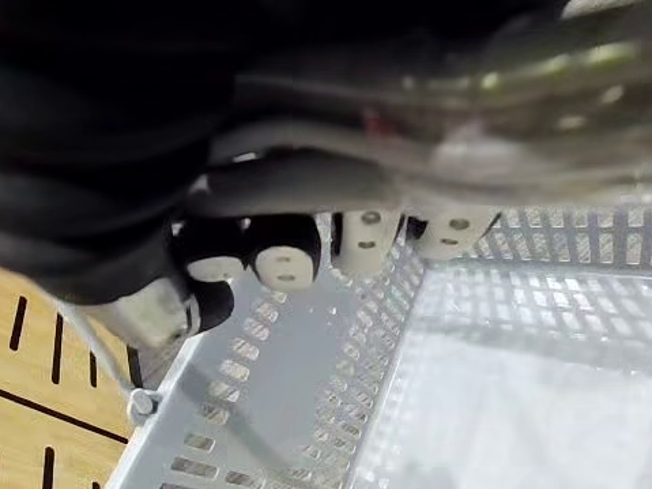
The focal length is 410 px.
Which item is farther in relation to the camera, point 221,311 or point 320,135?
point 221,311

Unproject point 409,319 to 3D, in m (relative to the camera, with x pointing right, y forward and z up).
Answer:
(0.068, 0.343, -0.062)

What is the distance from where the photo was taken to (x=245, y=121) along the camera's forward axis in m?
0.064

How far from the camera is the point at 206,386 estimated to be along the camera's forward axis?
171 mm

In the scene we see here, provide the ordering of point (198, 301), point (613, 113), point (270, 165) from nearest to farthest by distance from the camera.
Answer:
point (613, 113) → point (270, 165) → point (198, 301)

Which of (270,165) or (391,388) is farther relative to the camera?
(391,388)

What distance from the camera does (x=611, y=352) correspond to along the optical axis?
0.274 meters

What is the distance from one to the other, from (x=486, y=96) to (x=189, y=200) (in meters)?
0.051

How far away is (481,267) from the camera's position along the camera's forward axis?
349mm

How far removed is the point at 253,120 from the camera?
0.064 meters

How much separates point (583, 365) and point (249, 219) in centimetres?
27.1

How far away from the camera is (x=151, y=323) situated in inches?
3.42

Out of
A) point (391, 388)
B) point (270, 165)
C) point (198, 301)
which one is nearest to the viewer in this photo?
point (270, 165)

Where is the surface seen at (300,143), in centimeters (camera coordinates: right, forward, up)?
(-0.4, 6.6, 1.6)

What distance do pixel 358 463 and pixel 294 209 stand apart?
27.4 cm

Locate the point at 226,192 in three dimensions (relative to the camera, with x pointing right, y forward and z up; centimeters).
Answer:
(-1.8, 7.5, 0.9)

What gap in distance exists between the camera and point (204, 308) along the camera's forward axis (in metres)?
0.103

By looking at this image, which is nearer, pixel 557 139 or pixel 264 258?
pixel 557 139

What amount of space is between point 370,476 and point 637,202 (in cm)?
28.0

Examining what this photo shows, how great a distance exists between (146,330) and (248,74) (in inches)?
2.36

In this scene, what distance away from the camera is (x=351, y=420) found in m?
0.282

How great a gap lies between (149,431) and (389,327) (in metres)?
0.208

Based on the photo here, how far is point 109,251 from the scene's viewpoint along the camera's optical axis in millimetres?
65
